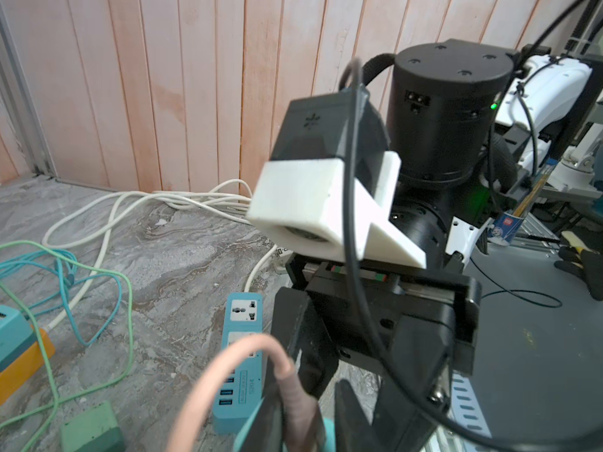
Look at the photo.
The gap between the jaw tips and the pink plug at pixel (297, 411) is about one centimetre.
